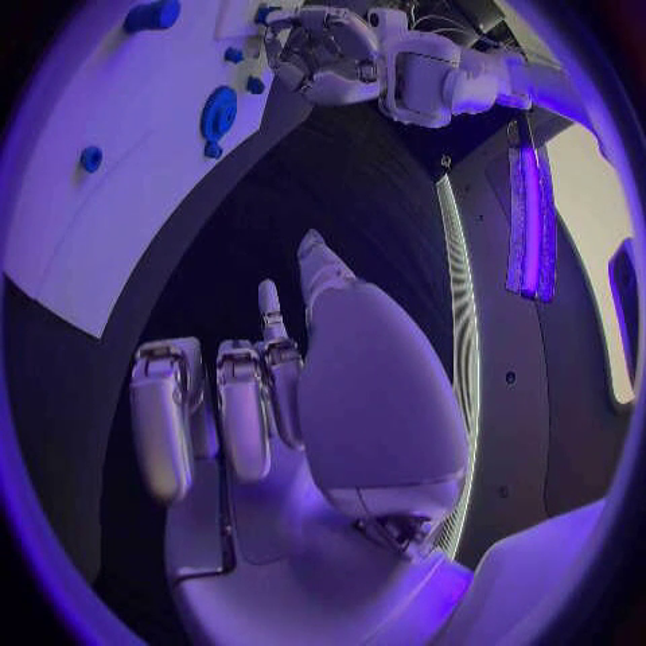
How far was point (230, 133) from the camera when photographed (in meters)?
0.21

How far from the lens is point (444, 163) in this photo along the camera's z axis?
6.054ft

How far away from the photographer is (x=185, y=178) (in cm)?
17.4

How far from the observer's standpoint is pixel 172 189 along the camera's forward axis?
16.2cm

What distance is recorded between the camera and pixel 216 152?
185mm

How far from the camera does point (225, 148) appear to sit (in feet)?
0.73

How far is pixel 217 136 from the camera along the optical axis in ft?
0.56
